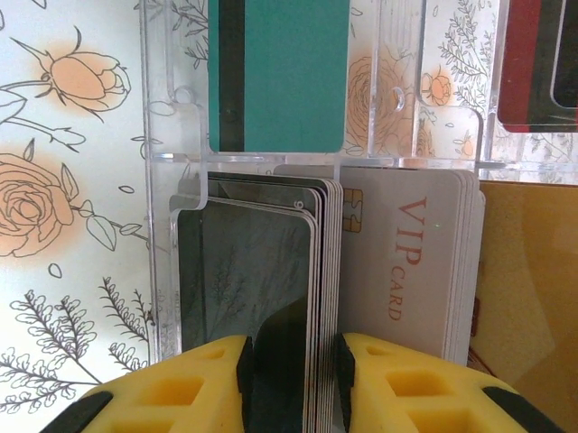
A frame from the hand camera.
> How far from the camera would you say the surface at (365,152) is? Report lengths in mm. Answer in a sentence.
In camera coordinates, the surface at (365,152) has a depth of 166 mm.
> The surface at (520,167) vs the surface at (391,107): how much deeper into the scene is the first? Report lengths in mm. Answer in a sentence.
Compared with the surface at (391,107), the surface at (520,167) is farther from the lens by 99 mm.
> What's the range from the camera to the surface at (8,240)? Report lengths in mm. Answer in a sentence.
The camera sees the surface at (8,240) at a depth of 91 mm.
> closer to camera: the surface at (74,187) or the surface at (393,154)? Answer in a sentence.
Of the surface at (74,187) and the surface at (393,154), the one in front from the camera's view is the surface at (74,187).
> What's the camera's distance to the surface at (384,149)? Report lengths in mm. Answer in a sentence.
The estimated depth of the surface at (384,149) from the camera is 173 mm.
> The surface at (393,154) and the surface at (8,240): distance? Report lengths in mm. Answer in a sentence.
The straight-line distance between the surface at (393,154) and the surface at (8,240) is 157 mm.
